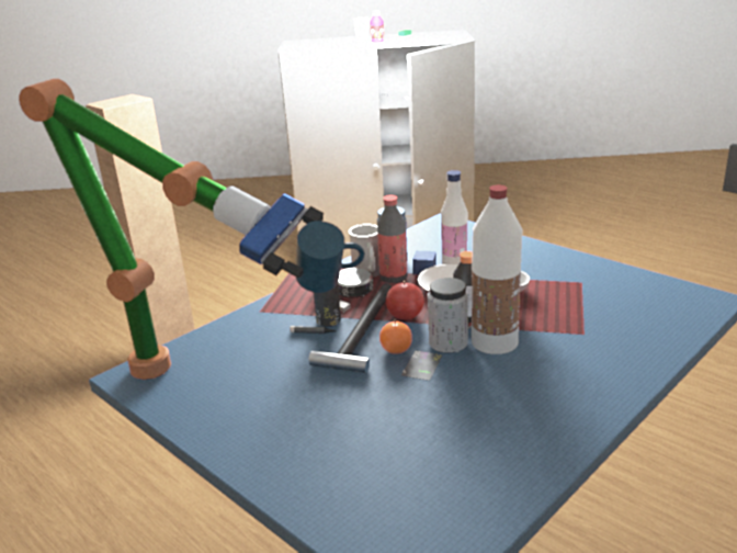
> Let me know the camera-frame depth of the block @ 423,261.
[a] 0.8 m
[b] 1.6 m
b
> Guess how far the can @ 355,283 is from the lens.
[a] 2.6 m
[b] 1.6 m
b
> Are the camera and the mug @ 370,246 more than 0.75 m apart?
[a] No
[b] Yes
b
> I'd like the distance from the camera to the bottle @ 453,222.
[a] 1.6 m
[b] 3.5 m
a
